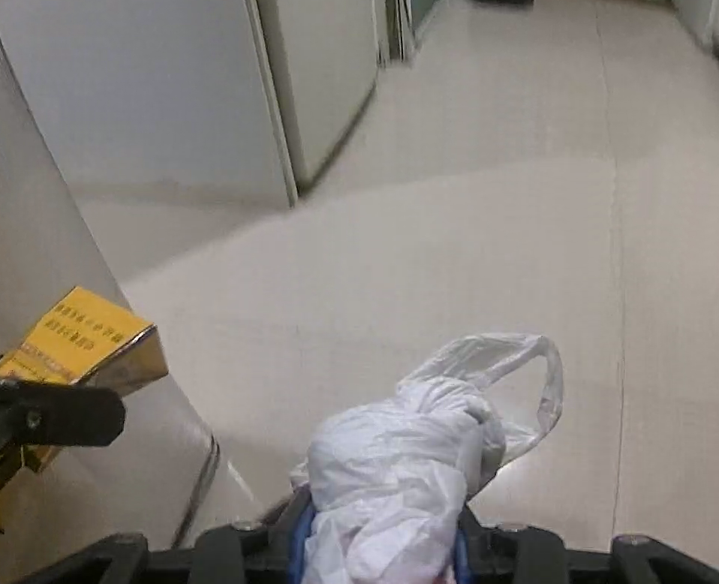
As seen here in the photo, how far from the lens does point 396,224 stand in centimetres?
112.1

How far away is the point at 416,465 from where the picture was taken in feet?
0.412

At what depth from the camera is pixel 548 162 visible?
122.6 centimetres

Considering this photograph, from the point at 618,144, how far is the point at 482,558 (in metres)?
1.396

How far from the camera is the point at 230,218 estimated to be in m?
1.197

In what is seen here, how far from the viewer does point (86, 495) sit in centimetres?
50.7

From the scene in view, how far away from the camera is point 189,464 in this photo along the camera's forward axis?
733mm

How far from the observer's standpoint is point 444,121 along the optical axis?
1.373 meters

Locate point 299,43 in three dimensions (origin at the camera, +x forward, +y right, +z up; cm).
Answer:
(100.3, -11.7, 48.1)

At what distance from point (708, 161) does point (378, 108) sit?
0.875 meters

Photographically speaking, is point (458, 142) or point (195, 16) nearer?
point (195, 16)

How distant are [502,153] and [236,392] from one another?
2.666 ft

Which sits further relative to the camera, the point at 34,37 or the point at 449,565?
the point at 34,37

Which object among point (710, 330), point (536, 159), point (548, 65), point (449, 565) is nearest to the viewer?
point (449, 565)

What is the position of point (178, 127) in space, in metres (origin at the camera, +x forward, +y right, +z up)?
(1.094, -0.374, 0.349)

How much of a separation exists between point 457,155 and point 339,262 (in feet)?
1.385

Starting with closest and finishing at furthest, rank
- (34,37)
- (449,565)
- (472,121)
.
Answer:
(449,565)
(34,37)
(472,121)

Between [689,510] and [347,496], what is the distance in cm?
77.8

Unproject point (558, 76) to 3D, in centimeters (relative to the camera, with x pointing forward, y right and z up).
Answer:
(152.1, 58.3, 66.1)

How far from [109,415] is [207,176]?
1095mm

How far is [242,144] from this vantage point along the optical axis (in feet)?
3.570

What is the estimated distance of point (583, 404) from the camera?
811 millimetres

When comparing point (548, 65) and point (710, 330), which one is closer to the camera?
point (710, 330)
